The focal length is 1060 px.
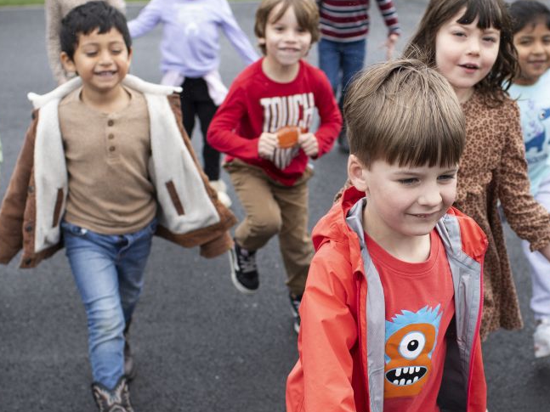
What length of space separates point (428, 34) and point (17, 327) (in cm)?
276

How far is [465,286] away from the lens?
2823 mm

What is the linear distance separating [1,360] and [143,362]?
66cm

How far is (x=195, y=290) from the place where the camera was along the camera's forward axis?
19.0 ft

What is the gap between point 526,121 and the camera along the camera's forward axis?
15.4 feet

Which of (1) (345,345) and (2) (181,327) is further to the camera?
(2) (181,327)

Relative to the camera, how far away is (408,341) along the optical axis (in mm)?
2745

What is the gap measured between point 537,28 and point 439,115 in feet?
7.74

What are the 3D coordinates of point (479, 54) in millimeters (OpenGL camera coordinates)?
(685, 507, -3529)

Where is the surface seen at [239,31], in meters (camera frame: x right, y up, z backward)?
(-0.23, 1.13, -7.01)

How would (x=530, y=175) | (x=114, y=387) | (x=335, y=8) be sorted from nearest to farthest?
(x=114, y=387) < (x=530, y=175) < (x=335, y=8)

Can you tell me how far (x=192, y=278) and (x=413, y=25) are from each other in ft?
22.0

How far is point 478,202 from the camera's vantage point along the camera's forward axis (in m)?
3.67

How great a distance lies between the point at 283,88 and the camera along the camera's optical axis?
5.12 metres

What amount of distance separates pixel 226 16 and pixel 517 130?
3600 mm

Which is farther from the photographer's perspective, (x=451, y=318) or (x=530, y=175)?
(x=530, y=175)

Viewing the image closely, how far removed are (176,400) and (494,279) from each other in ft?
5.23

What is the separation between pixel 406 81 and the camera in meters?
2.61

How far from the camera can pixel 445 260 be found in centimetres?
282

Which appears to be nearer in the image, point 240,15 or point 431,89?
point 431,89

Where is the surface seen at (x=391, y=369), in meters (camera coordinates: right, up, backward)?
(0.31, -0.43, -2.76)

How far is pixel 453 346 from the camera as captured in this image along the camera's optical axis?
2.91 metres

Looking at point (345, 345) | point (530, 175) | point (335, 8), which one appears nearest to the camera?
point (345, 345)
